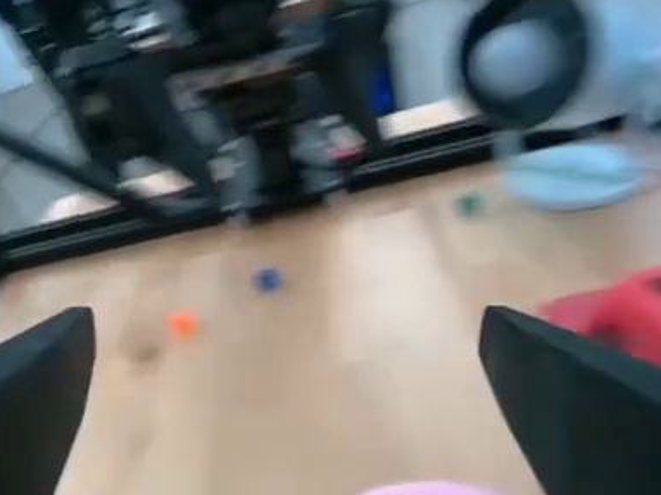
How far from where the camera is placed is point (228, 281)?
51.6 centimetres

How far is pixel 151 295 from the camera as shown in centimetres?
52.1

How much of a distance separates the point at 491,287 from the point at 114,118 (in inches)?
12.03

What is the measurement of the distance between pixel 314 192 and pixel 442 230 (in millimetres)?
142

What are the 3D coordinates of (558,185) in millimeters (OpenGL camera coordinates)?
(196, 55, -526)

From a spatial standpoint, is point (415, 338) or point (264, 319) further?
point (264, 319)

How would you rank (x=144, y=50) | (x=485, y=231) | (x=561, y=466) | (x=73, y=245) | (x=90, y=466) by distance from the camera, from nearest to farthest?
(x=561, y=466), (x=144, y=50), (x=90, y=466), (x=485, y=231), (x=73, y=245)

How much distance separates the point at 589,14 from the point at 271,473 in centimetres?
37.7

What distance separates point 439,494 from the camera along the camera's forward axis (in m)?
0.23

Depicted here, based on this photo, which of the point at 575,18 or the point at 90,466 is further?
the point at 575,18

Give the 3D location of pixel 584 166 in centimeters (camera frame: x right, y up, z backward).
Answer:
(22.0, 7.2, -53.2)

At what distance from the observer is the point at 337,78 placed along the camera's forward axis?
298 mm

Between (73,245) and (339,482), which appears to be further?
(73,245)

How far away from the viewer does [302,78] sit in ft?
1.07

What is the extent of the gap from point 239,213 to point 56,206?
31.5cm

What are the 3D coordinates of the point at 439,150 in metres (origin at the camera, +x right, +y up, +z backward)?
(0.112, 0.103, -0.617)

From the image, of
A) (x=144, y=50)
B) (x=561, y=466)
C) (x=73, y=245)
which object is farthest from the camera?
(x=73, y=245)

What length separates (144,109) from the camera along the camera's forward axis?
0.827ft

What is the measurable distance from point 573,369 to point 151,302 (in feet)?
1.55

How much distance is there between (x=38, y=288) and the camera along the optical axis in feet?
1.88

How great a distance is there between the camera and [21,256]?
611 mm

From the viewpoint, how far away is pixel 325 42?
30.2 centimetres

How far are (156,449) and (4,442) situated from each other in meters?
0.33
